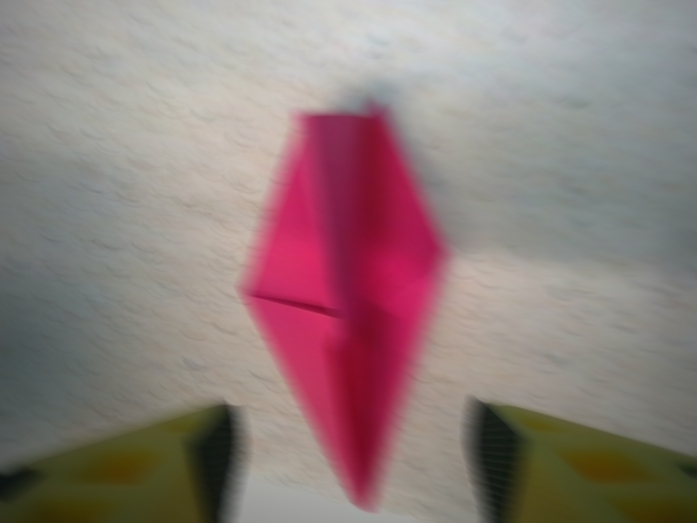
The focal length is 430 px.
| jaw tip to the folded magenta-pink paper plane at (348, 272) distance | 11.3 centimetres |
